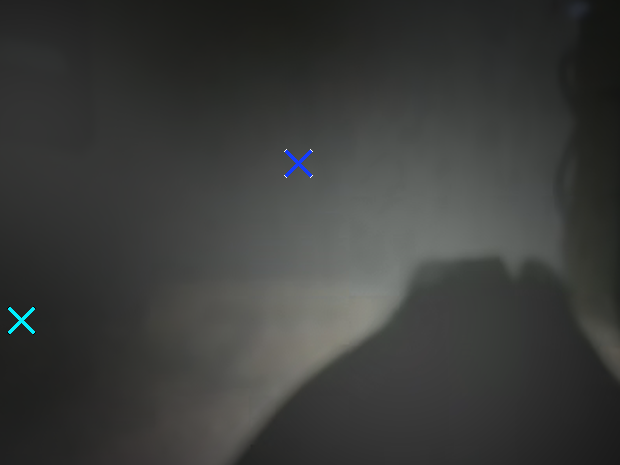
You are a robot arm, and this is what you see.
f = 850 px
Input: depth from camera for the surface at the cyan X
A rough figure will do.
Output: 84 cm
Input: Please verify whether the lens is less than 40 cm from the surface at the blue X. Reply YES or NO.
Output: NO
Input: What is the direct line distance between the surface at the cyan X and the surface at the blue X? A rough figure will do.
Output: 32 cm
